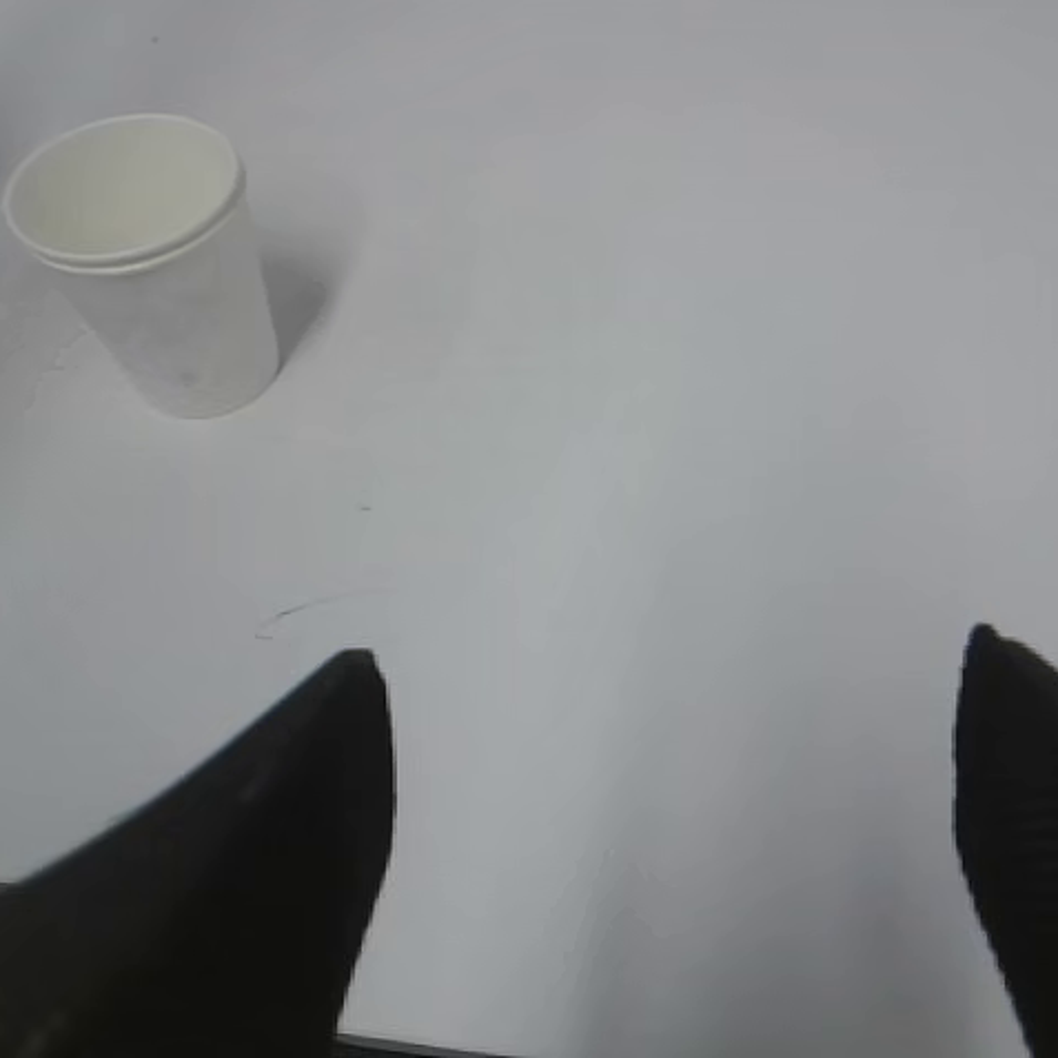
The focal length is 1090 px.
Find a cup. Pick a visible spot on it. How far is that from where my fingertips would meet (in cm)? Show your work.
Where the fingertips would meet: pixel (675, 713), depth ≈ 12.1 cm
Cup: pixel (154, 260), depth ≈ 34.9 cm
Forward = object depth − fingertip depth = 34.9 − 12.1 = 22.8 cm
Right of the fingertips ≈ -16.8 cm
Down from the fingertips ≈ -9.7 cm
Distance = √(forward² + right² + down²) = √(22.8² + (-16.8)² + (-9.7)²) = 29.9 cm
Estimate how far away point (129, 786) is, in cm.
32.8
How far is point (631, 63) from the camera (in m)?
0.560
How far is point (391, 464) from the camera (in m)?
0.403
